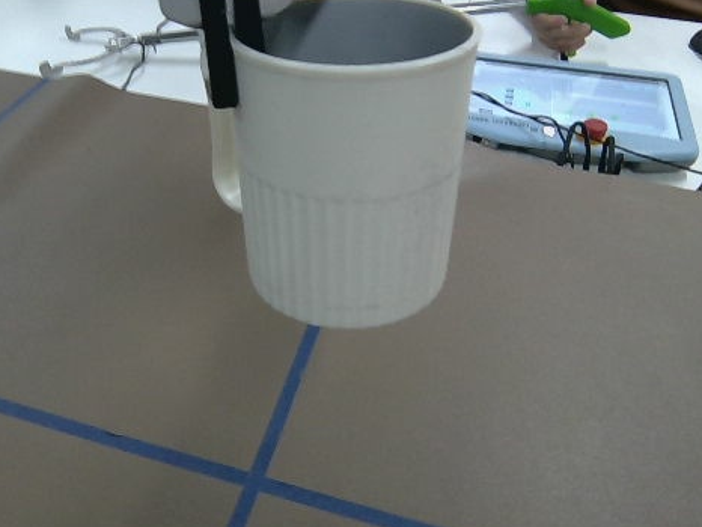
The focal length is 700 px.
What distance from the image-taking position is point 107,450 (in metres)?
0.422

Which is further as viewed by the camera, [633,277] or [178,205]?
[178,205]

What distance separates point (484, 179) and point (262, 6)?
0.449 m

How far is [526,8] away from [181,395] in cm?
80.9

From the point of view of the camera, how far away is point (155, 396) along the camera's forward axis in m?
0.455

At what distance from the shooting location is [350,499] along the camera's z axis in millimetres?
410

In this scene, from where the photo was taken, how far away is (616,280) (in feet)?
1.850

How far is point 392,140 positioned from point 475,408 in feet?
0.902

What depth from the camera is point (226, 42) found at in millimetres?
234

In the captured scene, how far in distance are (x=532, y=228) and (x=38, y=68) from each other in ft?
2.529

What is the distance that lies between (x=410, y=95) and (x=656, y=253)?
1.420 feet

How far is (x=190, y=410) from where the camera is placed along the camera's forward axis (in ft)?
1.471

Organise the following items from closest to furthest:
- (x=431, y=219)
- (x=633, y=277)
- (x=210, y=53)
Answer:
(x=210, y=53)
(x=431, y=219)
(x=633, y=277)

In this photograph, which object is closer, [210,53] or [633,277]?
[210,53]

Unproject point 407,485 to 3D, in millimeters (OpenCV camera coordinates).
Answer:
(33, 131, 418)

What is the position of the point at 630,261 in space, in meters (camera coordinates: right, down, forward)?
(0.227, -0.002, 0.582)

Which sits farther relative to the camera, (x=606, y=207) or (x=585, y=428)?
(x=606, y=207)

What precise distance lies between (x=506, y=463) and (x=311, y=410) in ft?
0.410

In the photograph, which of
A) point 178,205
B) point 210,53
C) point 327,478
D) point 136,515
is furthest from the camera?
point 178,205

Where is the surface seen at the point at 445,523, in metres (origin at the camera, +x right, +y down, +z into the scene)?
(0.053, 0.147, 0.403)

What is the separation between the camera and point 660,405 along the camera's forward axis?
474 millimetres

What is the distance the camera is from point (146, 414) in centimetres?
44.3

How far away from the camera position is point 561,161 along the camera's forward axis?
0.820 m
